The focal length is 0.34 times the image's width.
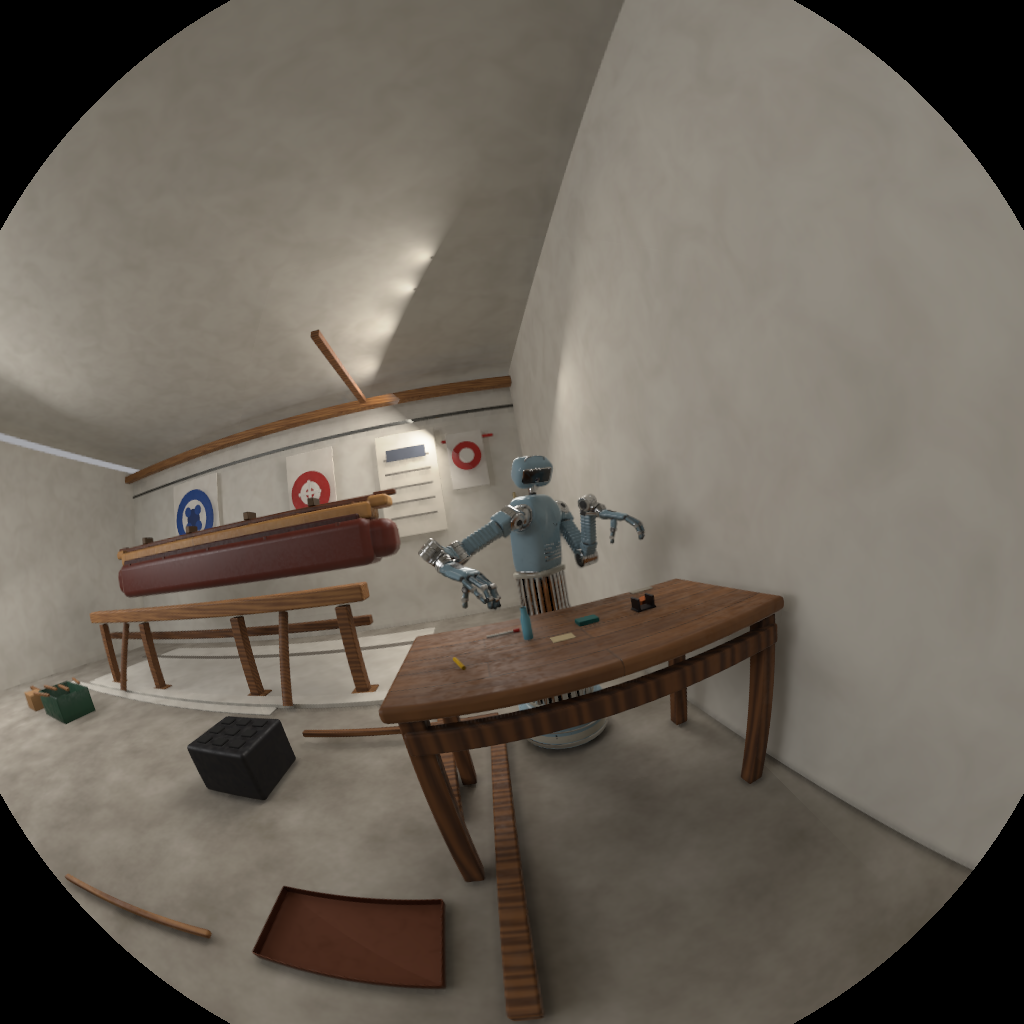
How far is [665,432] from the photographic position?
1593mm

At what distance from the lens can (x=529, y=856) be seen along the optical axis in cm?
81.2

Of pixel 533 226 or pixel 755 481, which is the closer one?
pixel 755 481

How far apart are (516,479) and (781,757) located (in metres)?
1.753

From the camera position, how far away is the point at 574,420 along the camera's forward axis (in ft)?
9.332

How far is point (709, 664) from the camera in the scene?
82.3 cm

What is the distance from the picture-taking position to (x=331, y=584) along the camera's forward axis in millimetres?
4863

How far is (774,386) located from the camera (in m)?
0.870

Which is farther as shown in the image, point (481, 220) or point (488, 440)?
point (488, 440)

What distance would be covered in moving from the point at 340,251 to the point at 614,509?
3176 millimetres

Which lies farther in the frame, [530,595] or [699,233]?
[530,595]

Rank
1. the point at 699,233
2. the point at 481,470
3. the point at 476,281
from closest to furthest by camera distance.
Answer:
the point at 699,233, the point at 476,281, the point at 481,470

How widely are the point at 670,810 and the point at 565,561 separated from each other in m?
3.088

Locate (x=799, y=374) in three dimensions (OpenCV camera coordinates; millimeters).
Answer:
(866, -414, 754)

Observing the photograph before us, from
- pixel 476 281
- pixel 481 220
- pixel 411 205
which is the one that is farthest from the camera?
pixel 476 281

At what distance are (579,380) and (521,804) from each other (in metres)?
2.698

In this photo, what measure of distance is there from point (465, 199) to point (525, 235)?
0.739m

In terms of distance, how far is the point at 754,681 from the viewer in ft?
2.968

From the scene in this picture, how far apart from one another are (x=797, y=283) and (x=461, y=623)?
4.834 m

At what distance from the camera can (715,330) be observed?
3.488 feet

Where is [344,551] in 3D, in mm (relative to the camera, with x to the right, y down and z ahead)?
(-1636, 386, 3162)

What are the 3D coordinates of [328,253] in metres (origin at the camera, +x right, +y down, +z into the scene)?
(-1.610, -2.268, 2.207)

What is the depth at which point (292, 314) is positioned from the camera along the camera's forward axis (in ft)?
9.289
